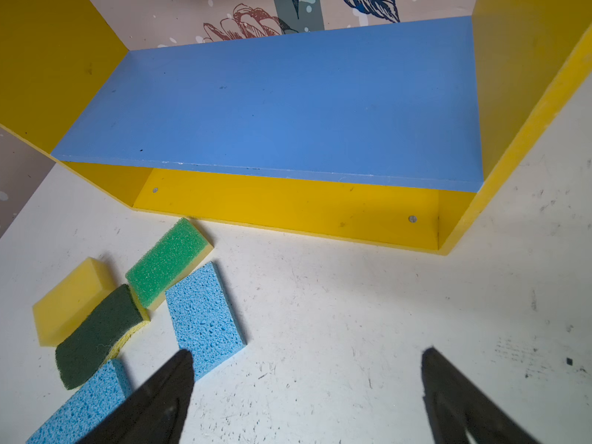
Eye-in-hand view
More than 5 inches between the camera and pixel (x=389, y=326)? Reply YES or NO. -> YES
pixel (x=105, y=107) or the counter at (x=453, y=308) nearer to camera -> counter at (x=453, y=308)
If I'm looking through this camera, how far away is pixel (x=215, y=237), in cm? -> 39.2
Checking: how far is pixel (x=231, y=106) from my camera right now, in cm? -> 28.7
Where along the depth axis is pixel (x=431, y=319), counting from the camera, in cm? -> 27.2
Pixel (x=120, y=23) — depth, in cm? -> 56.0
